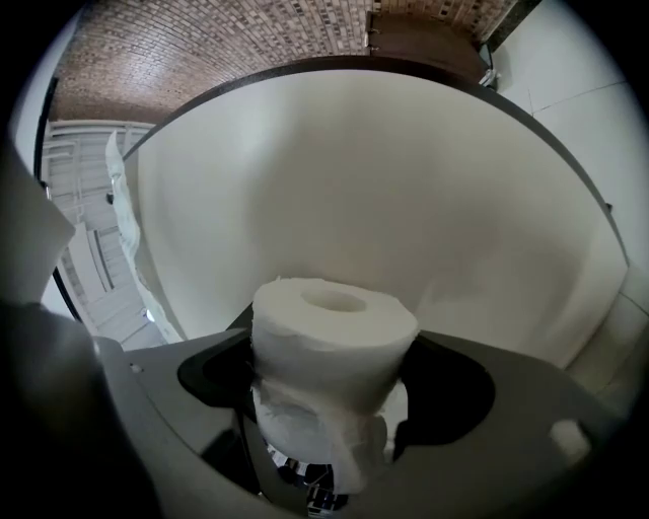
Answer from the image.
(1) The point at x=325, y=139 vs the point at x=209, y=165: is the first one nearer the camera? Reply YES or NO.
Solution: YES
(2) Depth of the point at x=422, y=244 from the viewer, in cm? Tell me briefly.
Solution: 10.8 centimetres from the camera.
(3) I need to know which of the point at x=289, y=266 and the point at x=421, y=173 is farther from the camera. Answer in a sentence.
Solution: The point at x=289, y=266 is the more distant one.
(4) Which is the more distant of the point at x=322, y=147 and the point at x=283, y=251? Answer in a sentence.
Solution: The point at x=283, y=251 is further.
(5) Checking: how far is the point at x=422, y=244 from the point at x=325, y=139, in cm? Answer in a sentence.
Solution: I get 11.0 centimetres.
